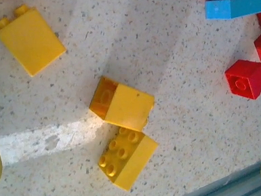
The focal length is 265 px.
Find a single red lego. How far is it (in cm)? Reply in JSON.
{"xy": [245, 78], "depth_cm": 28.5}
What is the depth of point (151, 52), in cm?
25.1
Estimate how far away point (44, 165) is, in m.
0.216
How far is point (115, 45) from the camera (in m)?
0.231
